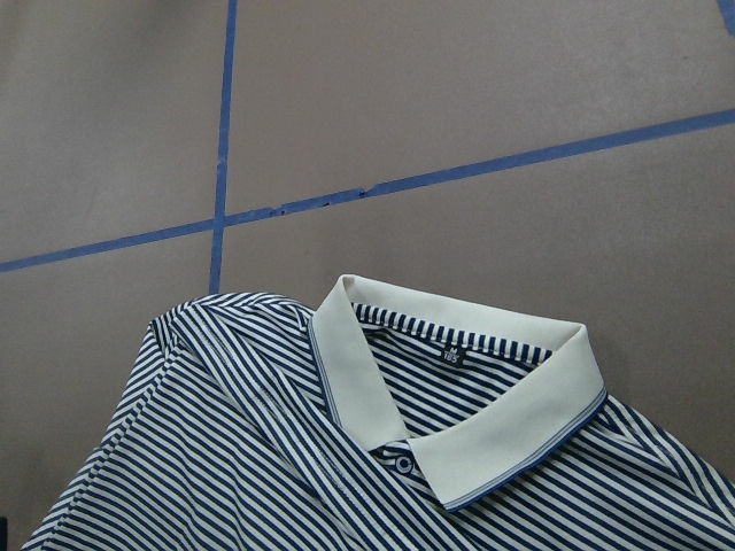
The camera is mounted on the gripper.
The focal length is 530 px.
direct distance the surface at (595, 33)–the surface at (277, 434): 36.4cm
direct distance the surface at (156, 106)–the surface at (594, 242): 42.2cm
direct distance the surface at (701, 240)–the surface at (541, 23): 20.5cm
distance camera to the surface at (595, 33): 38.7cm
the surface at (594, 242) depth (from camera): 33.6cm
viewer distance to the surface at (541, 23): 40.6cm
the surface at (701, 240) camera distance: 31.6cm
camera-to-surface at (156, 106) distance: 52.0cm
